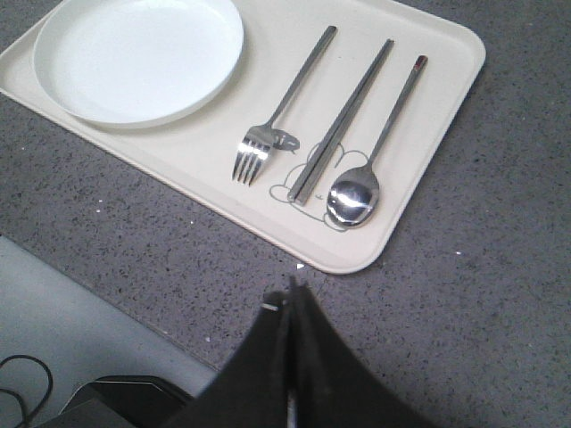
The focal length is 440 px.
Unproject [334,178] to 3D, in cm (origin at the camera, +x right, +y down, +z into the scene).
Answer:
(4.0, -2.0, 34.5)

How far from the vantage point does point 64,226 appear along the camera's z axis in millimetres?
331

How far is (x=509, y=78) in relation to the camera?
1.270 feet

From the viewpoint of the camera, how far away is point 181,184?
1.125ft

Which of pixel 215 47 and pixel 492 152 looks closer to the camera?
pixel 492 152

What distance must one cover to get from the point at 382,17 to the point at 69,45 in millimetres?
296

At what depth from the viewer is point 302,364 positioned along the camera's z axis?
3.17 inches

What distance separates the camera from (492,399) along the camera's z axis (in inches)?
10.66

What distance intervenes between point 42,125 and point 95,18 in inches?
4.98

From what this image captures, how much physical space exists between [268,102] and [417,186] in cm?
14.4

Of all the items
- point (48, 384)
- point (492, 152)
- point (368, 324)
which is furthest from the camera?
point (48, 384)

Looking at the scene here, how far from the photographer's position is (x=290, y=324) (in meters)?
0.094

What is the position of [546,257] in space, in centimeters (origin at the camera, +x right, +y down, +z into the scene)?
(18.5, 3.8, 31.2)

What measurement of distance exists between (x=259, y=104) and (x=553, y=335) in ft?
0.903

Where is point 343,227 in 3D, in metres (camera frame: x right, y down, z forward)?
(0.044, 0.018, 0.323)

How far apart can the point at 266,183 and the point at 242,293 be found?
0.089m

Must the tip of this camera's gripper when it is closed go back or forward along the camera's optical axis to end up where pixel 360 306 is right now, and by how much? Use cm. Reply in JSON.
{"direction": "forward", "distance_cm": 18.2}

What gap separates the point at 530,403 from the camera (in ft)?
0.883

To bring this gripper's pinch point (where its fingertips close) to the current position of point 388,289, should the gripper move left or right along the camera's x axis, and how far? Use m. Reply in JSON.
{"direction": "right", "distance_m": 0.070}

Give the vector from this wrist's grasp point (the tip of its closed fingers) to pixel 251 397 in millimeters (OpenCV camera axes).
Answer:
(-8, -2, -48)

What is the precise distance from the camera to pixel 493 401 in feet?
0.887

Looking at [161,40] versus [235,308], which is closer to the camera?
[235,308]

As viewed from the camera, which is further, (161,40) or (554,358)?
(161,40)

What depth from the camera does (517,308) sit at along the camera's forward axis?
11.65 inches

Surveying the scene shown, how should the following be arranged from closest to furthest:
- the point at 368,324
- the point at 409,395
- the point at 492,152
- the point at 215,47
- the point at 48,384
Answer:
the point at 409,395, the point at 368,324, the point at 492,152, the point at 215,47, the point at 48,384

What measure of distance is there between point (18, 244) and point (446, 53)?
1.269 feet

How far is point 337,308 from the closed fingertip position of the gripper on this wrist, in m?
0.189
